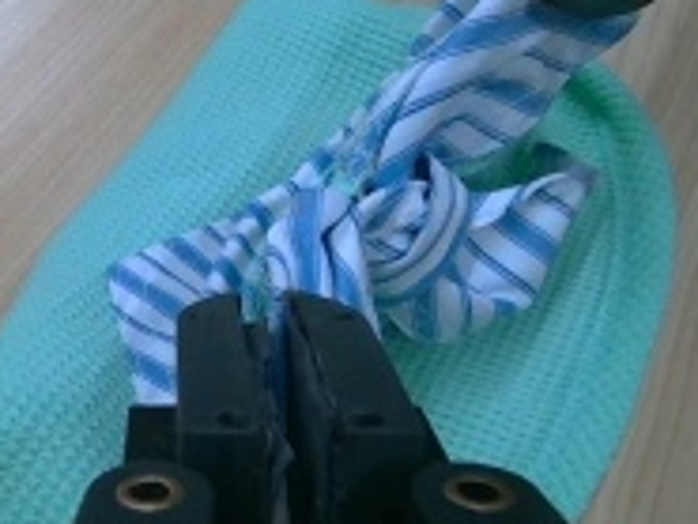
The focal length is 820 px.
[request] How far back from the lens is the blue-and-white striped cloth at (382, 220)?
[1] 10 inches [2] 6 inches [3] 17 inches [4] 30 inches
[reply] [2] 6 inches
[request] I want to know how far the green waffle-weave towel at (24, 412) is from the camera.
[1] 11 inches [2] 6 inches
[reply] [2] 6 inches
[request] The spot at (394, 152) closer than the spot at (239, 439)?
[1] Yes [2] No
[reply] [2] No
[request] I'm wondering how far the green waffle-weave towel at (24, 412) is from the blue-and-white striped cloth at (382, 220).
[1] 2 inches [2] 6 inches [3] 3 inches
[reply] [3] 3 inches
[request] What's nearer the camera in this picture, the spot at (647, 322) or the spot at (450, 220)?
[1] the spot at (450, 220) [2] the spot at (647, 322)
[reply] [1] the spot at (450, 220)
